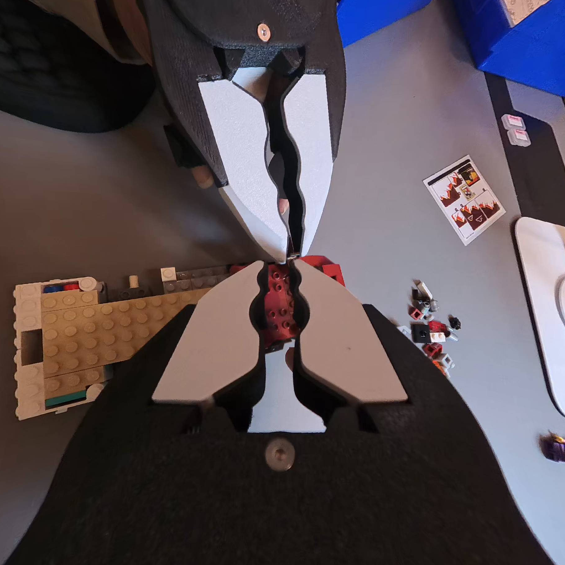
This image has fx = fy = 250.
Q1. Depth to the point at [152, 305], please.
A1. 14.2 centimetres

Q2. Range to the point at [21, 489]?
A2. 12.3 centimetres

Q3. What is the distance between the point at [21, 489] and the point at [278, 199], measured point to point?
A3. 19.3 centimetres

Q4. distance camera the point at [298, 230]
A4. 14.6 centimetres

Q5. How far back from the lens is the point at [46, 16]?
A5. 16.0 centimetres

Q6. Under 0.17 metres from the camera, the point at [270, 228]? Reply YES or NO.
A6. YES

